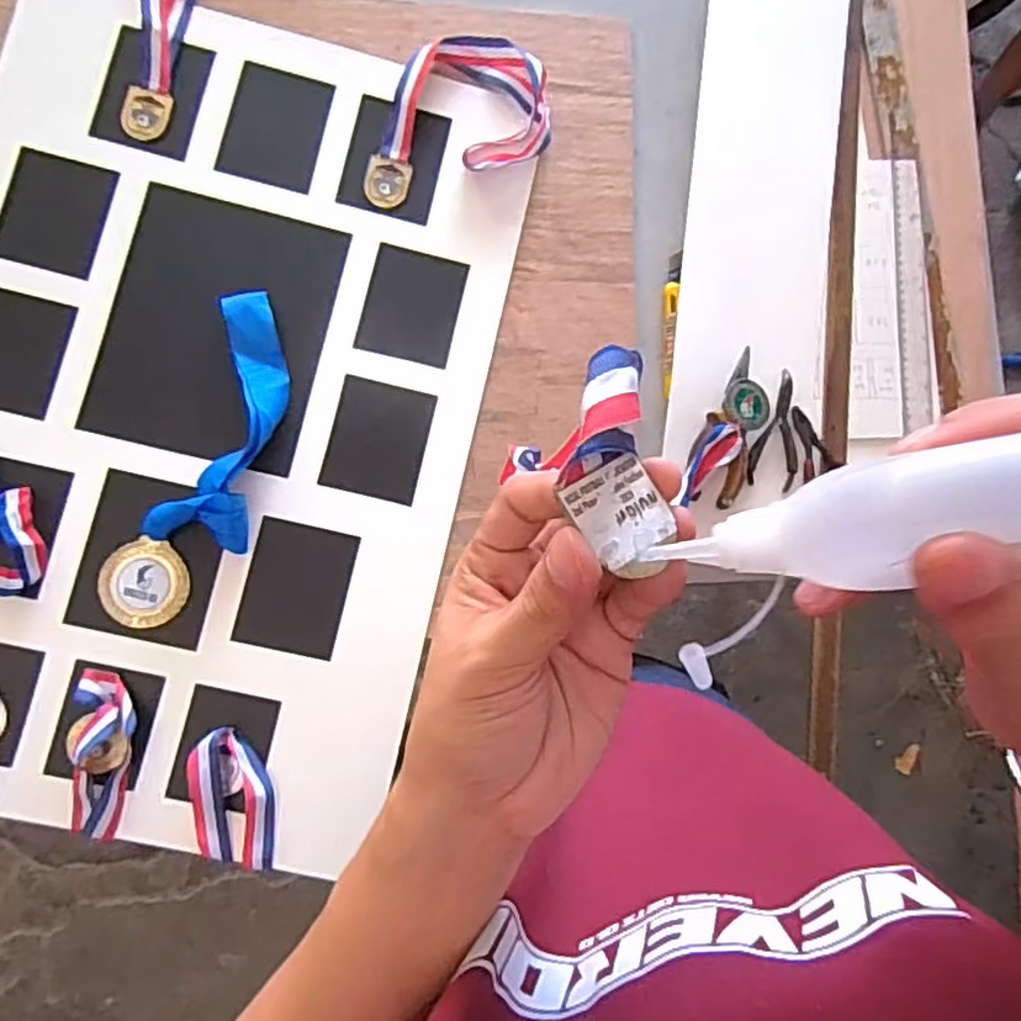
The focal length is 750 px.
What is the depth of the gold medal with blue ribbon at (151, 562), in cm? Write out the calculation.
Opposite edges: (265, 294), (118, 625)
Physical size: about 31.4 cm
Apparent size = sqrt((265 - 118)^2 + (625 - 294)^2) = 362 px
Depth = focal length * physical size / apparent size = 750 * 31.4 / 362 = 65.1 cm
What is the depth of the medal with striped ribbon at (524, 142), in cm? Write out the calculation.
Opposite edges: (384, 133), (551, 132)
Physical size: about 15.9 cm
Apparent size = sqrt((551 - 384)^2 + (133 - 132)^2) = 167 px
Depth = focal length * physical size / apparent size = 750 * 15.9 / 167 = 71.4 cm
